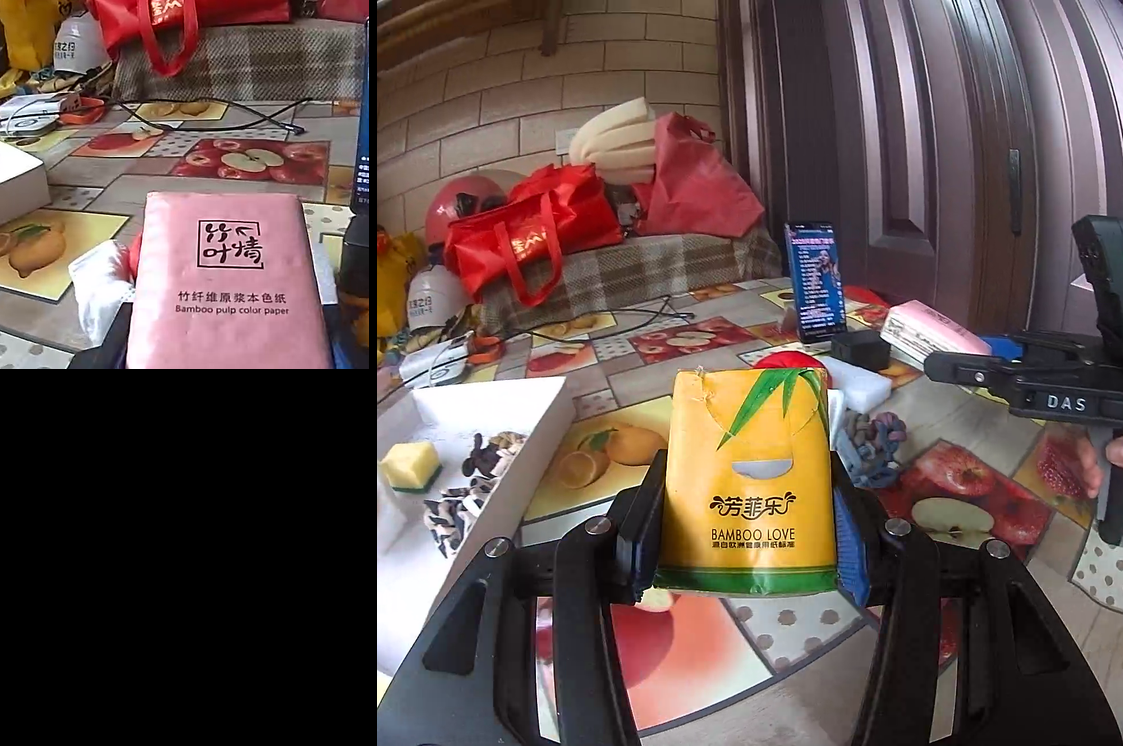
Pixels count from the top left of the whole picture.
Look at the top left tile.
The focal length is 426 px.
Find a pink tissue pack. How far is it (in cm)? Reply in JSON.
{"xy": [229, 308], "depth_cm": 10.1}
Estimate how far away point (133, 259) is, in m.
0.240
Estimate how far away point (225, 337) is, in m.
0.096
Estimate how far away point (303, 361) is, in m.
0.092
